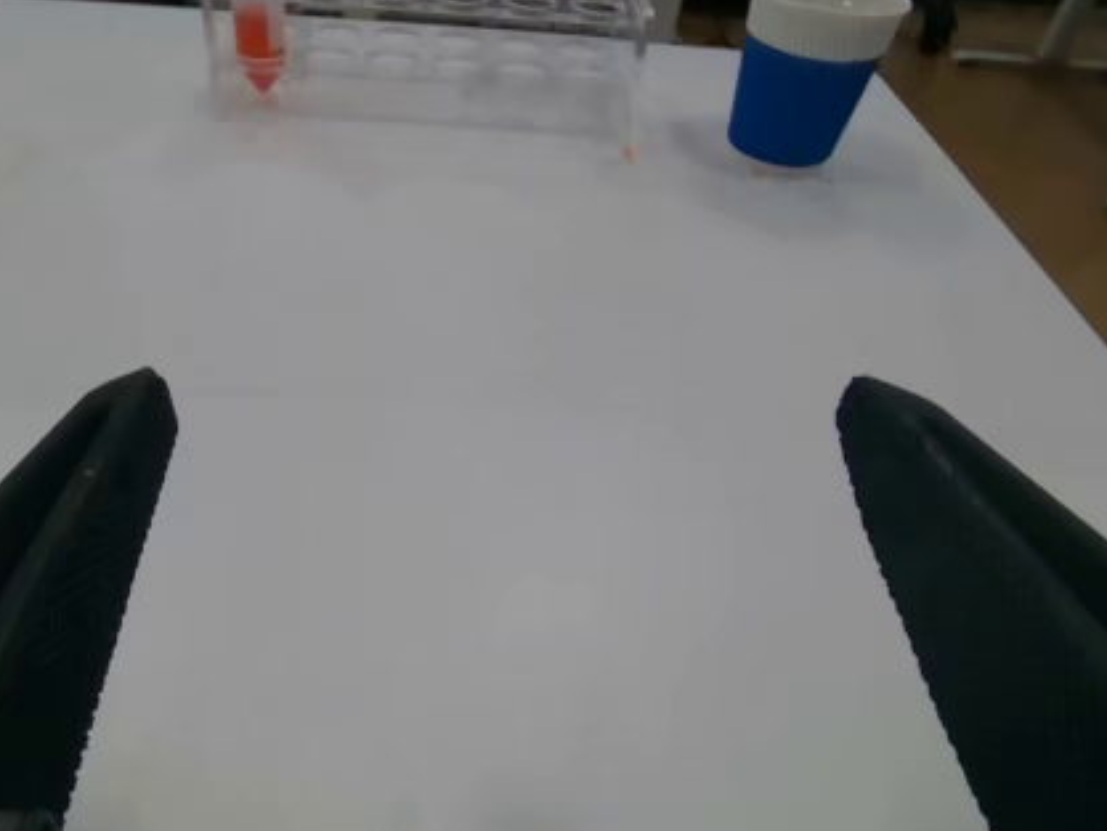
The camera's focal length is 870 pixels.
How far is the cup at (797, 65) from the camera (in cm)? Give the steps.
Physical size ≈ 6.4 cm
Endpoints: (744, 56), (869, 78)
Size in pixels = sqrt((869 - 744)^2 + (78 - 56)^2) = 127 px
Depth = focal length * physical size / size in pixels = 870 * 6.4 / 127 = 43.8 cm
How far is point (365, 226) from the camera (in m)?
0.424
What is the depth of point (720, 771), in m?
0.236
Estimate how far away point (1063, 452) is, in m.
0.337
